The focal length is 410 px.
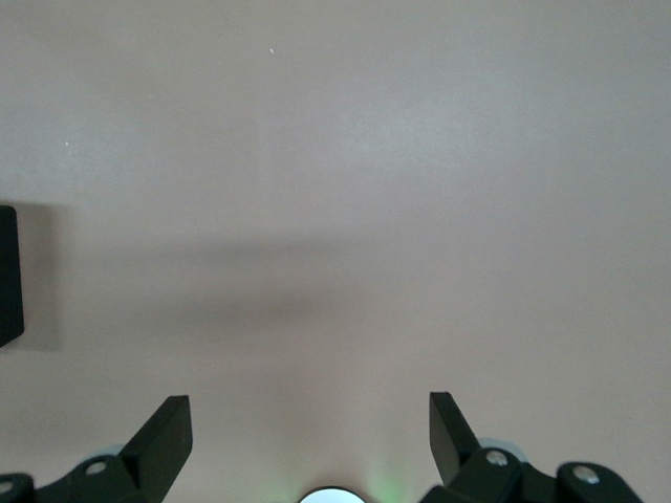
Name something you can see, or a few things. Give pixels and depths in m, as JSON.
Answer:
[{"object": "box", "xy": [9, 274], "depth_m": 0.636}]

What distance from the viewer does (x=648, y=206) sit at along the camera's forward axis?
61.3 cm

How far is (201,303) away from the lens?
26.29 inches

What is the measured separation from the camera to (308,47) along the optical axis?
591 millimetres

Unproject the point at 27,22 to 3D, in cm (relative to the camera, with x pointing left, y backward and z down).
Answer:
(46.1, -59.9, -34.3)

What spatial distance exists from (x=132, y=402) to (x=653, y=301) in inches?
34.82

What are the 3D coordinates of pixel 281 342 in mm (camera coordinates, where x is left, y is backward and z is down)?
(94, -675, 148)

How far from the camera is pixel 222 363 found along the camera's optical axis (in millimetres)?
685

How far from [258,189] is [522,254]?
1.395 feet

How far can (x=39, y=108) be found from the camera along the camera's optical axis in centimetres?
62.0

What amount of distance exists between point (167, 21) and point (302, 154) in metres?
0.276

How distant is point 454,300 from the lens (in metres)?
0.651

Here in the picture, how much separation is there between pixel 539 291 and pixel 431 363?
0.207 meters

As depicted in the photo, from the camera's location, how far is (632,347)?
2.146ft

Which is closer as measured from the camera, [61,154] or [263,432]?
[61,154]

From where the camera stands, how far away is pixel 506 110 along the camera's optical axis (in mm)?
596

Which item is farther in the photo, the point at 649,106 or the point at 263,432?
the point at 263,432

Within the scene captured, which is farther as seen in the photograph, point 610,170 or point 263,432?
point 263,432
